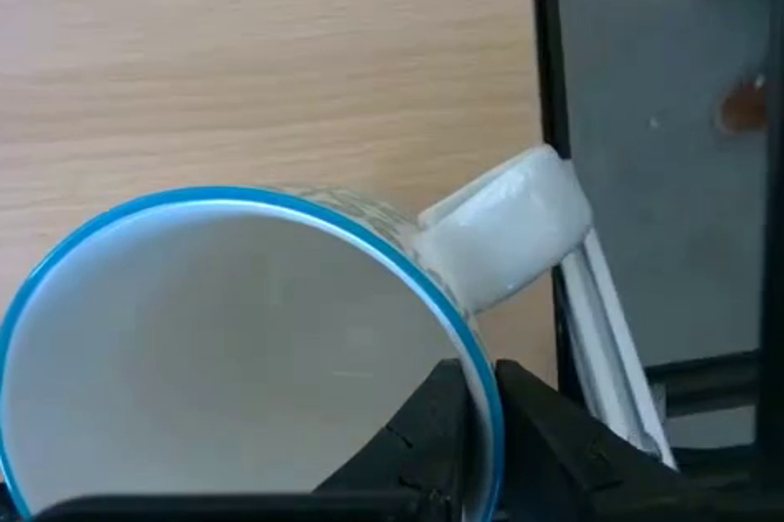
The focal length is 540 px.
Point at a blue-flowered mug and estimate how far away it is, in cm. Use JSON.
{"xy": [230, 326], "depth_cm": 12.5}
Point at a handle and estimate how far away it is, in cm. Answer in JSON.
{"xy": [504, 227], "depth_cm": 10.2}
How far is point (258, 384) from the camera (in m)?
0.130
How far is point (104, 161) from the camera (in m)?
0.194
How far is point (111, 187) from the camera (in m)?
0.196
